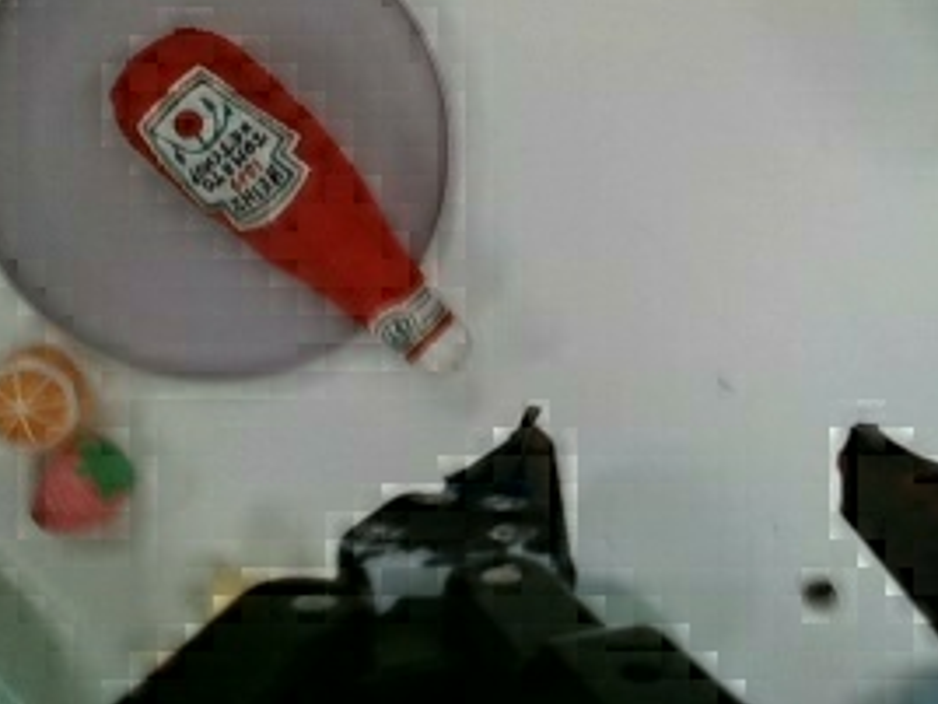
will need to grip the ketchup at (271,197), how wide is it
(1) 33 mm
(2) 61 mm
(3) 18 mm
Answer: 2
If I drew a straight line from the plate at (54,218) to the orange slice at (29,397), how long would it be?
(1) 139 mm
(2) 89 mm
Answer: 2
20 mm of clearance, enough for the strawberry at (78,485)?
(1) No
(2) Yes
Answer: 1
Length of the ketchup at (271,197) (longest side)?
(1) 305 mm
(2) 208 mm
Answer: 2
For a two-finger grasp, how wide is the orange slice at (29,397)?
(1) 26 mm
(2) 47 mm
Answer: 2
